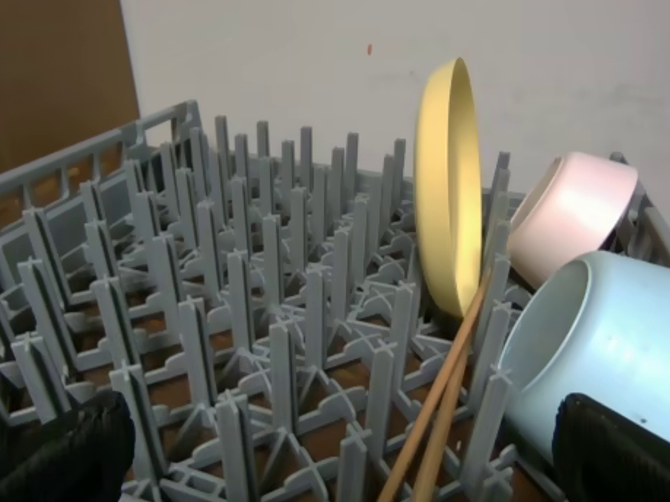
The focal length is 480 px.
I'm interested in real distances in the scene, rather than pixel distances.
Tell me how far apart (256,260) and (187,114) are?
24.8cm

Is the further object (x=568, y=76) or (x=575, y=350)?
(x=568, y=76)

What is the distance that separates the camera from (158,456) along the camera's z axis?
24.0 cm

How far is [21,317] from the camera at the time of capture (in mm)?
352

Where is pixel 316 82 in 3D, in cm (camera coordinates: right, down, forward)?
(-2.4, -21.3, 59.9)

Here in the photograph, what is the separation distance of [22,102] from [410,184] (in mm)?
448

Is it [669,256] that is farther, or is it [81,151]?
[81,151]

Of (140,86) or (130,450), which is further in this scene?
(140,86)

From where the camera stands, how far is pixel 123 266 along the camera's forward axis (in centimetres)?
41.9

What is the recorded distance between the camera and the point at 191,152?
1.900ft

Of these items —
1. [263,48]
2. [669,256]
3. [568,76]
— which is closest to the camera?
[669,256]

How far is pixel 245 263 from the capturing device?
0.297 meters

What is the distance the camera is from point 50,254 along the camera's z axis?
35.5cm

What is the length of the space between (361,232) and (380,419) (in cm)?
18.8

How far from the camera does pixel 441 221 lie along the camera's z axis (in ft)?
0.862

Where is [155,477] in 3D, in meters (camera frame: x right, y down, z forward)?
(-0.092, 0.116, 0.240)

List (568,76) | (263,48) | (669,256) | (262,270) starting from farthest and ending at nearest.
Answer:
(263,48) > (568,76) > (262,270) > (669,256)

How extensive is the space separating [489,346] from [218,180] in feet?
1.237

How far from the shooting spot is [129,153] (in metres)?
0.484

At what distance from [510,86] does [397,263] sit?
26.4 cm

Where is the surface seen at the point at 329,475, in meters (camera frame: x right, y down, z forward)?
(-0.003, 0.118, 0.248)

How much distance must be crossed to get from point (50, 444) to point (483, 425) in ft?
0.639

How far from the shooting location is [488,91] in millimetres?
538
